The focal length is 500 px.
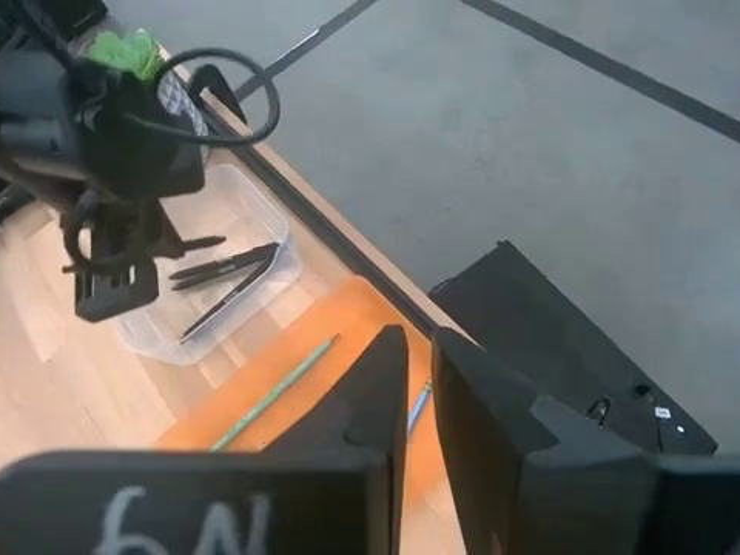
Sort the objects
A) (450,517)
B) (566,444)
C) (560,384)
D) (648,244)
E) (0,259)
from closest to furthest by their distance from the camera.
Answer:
(566,444) < (450,517) < (0,259) < (560,384) < (648,244)

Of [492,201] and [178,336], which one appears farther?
[492,201]

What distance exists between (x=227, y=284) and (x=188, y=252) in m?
0.07

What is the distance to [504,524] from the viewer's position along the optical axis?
0.07m

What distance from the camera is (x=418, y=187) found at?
160.4 centimetres

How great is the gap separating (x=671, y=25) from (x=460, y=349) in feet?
6.85

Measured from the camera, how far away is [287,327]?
529mm

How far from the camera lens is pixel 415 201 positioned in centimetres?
158.1

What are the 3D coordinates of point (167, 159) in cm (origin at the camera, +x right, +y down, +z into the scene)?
(-12.2, -7.1, 29.6)

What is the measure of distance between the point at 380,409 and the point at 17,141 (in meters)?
0.26

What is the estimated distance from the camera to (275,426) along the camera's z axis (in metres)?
0.49

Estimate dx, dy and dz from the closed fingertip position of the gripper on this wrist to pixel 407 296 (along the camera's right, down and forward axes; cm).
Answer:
(2.9, 0.2, 39.7)

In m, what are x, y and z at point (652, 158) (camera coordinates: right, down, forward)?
(0.845, -0.357, 1.490)

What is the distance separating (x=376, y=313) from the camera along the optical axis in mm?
503

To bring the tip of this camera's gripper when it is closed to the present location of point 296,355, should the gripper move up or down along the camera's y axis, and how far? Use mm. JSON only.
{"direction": "down", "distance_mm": 63}

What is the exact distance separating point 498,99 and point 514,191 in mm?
387

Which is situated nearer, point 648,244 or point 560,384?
point 560,384

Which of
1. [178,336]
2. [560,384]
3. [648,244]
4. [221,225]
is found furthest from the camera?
[648,244]

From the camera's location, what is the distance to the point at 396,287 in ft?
1.68

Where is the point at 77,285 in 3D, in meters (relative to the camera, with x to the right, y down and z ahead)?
(-0.199, 0.006, 0.333)

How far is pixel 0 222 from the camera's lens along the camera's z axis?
0.68 metres

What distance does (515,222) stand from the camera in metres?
1.48

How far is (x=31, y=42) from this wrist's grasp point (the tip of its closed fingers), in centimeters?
25.9

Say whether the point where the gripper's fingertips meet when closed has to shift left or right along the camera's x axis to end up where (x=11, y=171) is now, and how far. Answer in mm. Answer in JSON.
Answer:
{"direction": "left", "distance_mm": 216}

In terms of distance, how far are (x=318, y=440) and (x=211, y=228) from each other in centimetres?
58.5

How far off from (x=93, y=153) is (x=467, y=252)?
4.258ft
